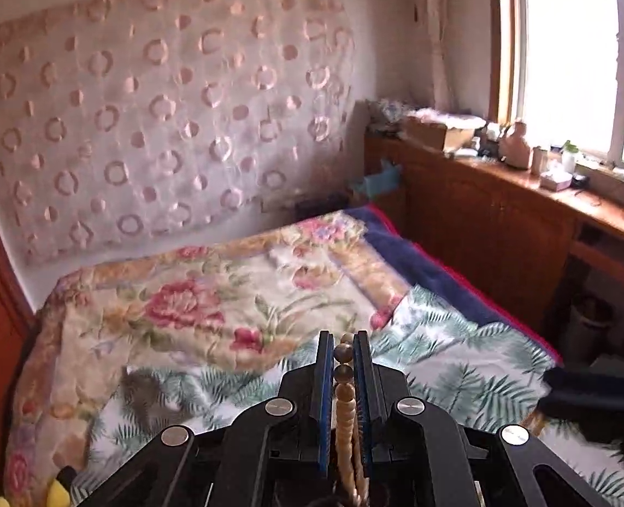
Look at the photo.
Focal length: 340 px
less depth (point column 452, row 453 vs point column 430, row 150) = point column 452, row 453
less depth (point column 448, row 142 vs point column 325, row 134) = point column 448, row 142
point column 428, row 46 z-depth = 1.7 meters
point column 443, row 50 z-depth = 1.7 meters
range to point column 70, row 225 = 1.6 meters
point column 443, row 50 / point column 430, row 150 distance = 0.8 meters
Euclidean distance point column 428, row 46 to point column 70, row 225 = 2.5 meters
